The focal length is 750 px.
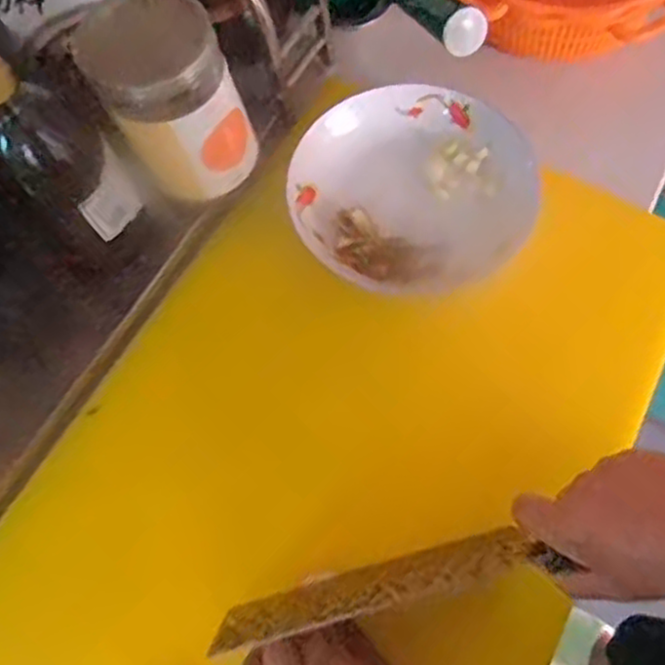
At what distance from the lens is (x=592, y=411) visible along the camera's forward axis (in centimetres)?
64.1

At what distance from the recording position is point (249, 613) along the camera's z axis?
1.566 ft

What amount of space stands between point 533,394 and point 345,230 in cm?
22.2

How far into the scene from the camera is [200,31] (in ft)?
1.600

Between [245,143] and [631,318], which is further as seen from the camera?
[631,318]

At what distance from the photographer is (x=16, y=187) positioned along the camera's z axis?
589mm

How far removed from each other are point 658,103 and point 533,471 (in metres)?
0.394

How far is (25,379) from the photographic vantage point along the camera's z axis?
64.5 centimetres

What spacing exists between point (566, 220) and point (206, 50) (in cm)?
30.6

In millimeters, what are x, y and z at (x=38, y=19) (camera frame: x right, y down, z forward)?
(-214, -232, 571)

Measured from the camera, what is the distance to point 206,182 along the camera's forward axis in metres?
0.546

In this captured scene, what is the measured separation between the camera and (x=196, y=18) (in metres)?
0.485

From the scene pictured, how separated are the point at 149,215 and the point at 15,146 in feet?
0.475

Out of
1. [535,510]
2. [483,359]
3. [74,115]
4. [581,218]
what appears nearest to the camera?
[535,510]

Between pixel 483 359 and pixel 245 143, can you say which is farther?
pixel 483 359

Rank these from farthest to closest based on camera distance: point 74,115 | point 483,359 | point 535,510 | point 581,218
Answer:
1. point 483,359
2. point 581,218
3. point 74,115
4. point 535,510

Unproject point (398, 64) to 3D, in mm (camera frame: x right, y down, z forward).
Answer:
(66, -267, 726)

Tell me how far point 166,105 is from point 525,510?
13.33 inches

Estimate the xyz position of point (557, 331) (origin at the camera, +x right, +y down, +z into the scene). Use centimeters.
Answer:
(19.4, -0.1, 63.1)

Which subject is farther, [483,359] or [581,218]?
[483,359]

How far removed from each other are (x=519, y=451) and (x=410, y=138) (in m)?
0.286

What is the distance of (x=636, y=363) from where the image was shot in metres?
0.622

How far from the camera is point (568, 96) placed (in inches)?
28.24
